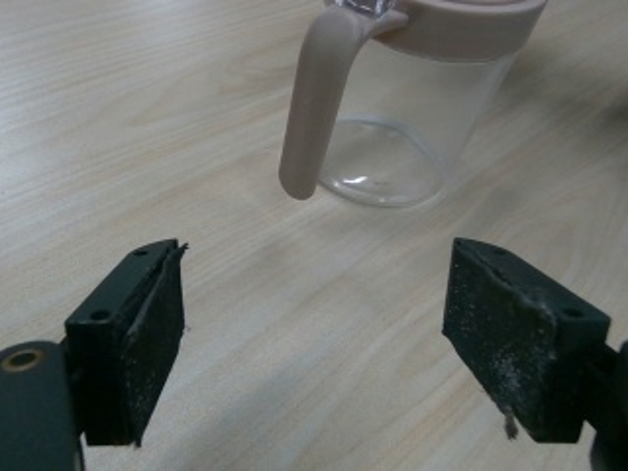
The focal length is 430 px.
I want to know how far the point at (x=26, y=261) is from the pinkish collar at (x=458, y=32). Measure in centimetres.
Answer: about 17.4 cm
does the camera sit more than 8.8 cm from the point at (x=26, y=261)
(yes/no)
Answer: yes
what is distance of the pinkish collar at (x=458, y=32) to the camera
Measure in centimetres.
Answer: about 13.9 cm
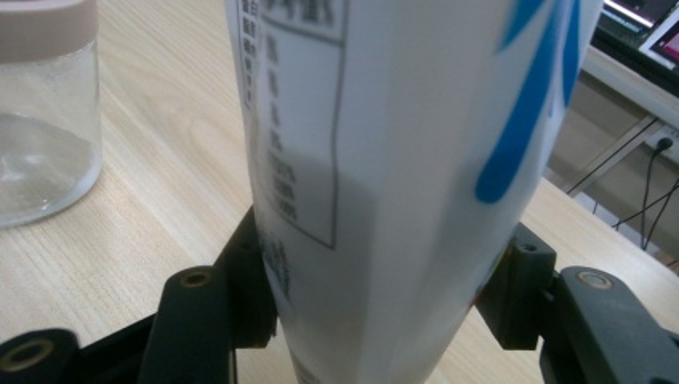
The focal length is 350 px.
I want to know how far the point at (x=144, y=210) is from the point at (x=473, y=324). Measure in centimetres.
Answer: about 19.5 cm
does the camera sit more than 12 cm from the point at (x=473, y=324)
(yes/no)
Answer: yes
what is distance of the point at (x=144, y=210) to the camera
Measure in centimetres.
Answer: about 17.4 cm
